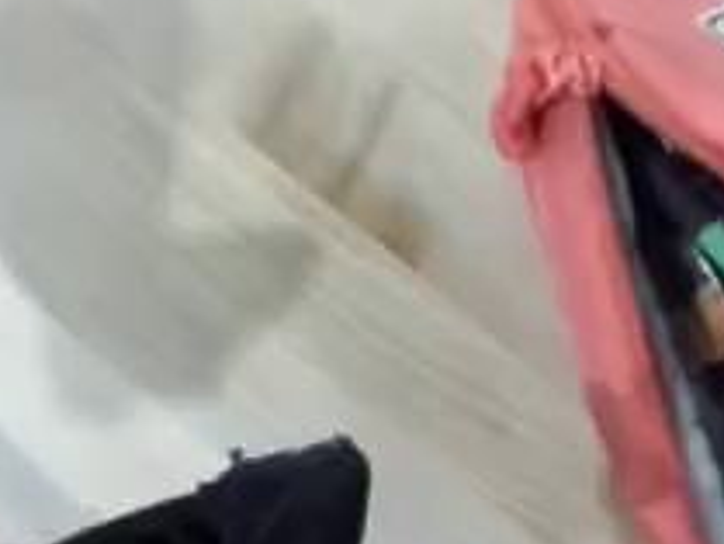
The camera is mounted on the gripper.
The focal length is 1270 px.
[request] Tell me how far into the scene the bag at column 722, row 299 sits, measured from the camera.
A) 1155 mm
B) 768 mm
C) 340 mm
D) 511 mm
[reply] C)
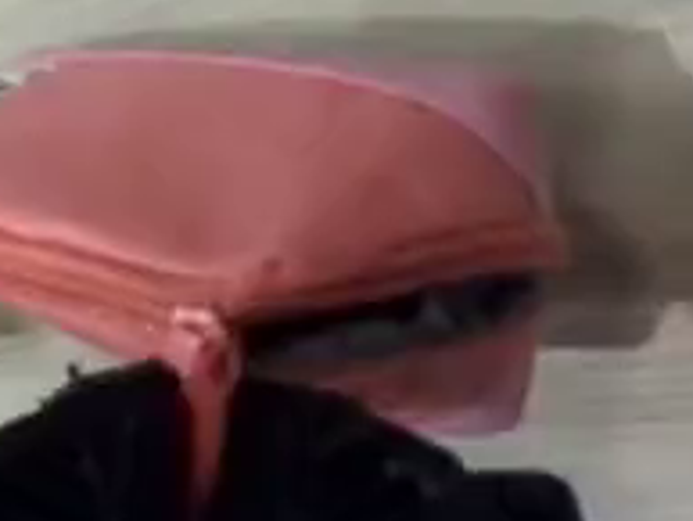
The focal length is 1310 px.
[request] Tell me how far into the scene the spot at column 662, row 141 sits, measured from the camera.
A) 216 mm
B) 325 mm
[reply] B)
